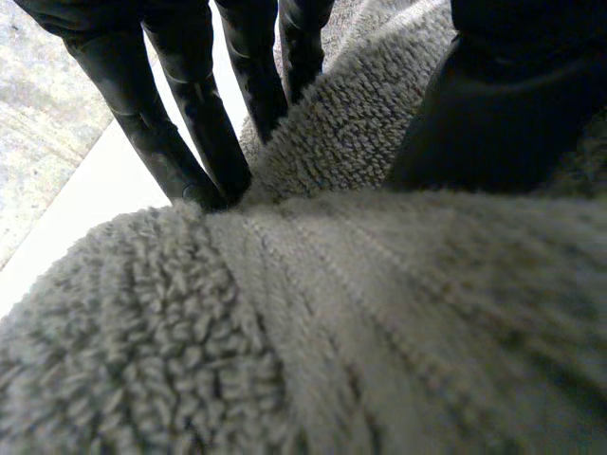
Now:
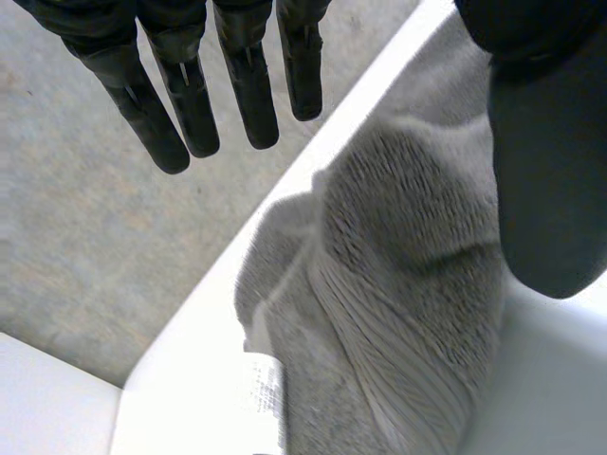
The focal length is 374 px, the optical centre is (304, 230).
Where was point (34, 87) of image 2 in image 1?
out of view
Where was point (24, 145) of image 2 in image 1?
out of view
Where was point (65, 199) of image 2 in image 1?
out of view
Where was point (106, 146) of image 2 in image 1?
out of view
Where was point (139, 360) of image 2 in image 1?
out of view
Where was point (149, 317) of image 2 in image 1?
out of view
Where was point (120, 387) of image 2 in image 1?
out of view
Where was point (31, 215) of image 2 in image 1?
out of view
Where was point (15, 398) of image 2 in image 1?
out of view
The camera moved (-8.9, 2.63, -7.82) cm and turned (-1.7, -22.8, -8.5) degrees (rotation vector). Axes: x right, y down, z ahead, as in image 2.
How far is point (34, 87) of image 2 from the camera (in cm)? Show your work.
Same point in image 1: out of view, so can't triangulate
Depth ≈ 53.8 cm
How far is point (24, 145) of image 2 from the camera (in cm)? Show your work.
Same point in image 1: out of view, so can't triangulate
Depth ≈ 54.7 cm
